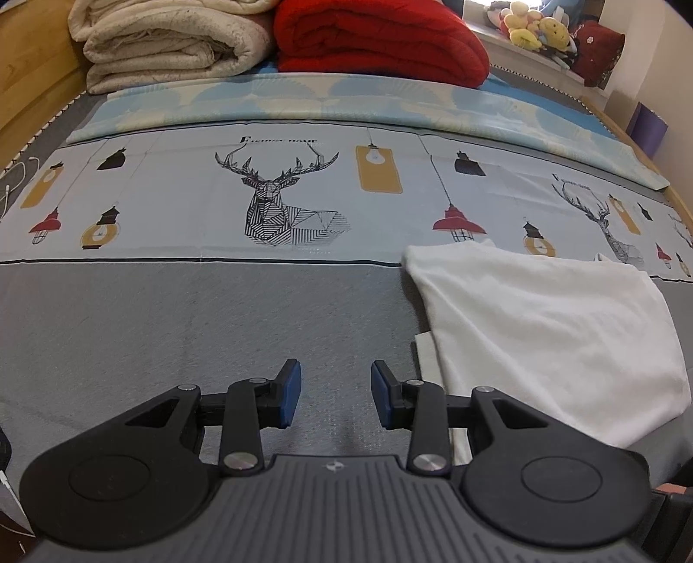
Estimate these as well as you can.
Q: How distant is the grey bed cover located at (173, 328) from pixel (584, 201)?
A: Approx. 28.7 inches.
Q: closer to camera: the grey bed cover located at (173, 328) or pixel (584, 201)?
A: The grey bed cover located at (173, 328).
Q: what depth is pixel (213, 415) at
A: Approx. 3.5 inches.
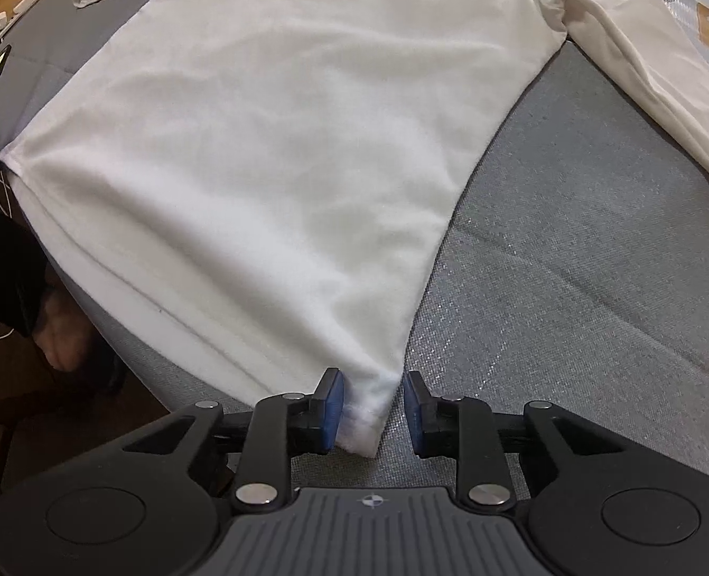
Q: How distant is pixel (385, 171) from the white long-sleeved shirt located at (272, 133)?
A: Approx. 3.1 inches.
Q: what depth is the white long-sleeved shirt located at (272, 133) at
A: Approx. 9.2 inches.
